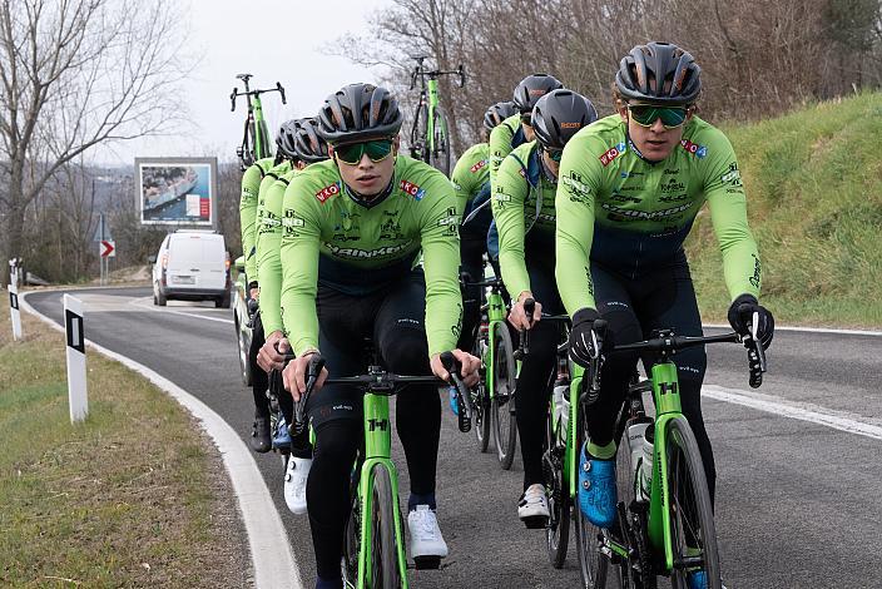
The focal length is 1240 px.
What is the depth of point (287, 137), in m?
7.945
